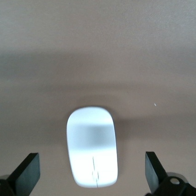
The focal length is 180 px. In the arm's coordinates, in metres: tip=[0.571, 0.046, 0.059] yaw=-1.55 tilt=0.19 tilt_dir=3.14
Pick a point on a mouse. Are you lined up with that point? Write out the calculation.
Mouse: at (92, 146)
Spot straight below the gripper: (96, 127)
Gap right in the image ≈ -0.006 m
Gap up in the image ≈ -0.026 m
Image right, in the arm's axes = (cos(yaw), sin(yaw)) = (cos(-1.55), sin(-1.55)) = (0.021, -1.000)
Image up, in the arm's axes = (-sin(yaw), cos(yaw)) = (1.000, 0.021)
Move = gap right × image right + gap up × image up = -0.006 × (0.021, -1.000) + (-0.026) × (1.000, 0.021) = (-0.026, 0.005) m
New position = tip + move = (0.571, 0.046) + (-0.026, 0.005) = (0.545, 0.051) m
Distance to move = √((-0.026)² + 0.005²) = 0.026 m
Lined up (within 0.02 m)? 0.026 ≥ 0.02, so no
